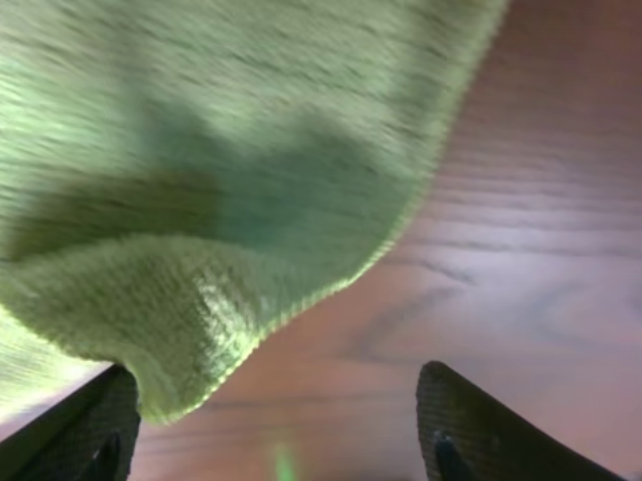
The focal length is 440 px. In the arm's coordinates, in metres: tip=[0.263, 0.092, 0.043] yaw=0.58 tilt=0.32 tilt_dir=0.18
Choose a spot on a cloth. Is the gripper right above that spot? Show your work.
Cloth: pixel (139, 165)
Going straight down, the gripper lands at: (226, 271)
Gap right in the picture ≈ -0.021 m
Gap up in the picture ≈ 0.034 m
Picture right, in the arm's axes = (cos(yaw), sin(yaw)) = (cos(0.58), sin(0.58)) = (0.836, 0.548)
Picture up, in the arm's axes = (-sin(yaw), cos(yaw)) = (-0.548, 0.836)
Move = gap right · picture right + gap up · picture up = -0.021 · (0.836, 0.548) + 0.034 · (-0.548, 0.836) = (-0.036, 0.017) m
Target = tip + move = (0.263, 0.092) + (-0.036, 0.017) = (0.227, 0.109) m
Distance to move = √((-0.036)² + 0.017²) = 0.040 m
Lined up (within 0.02 m)? 0.040 ≥ 0.02, so no
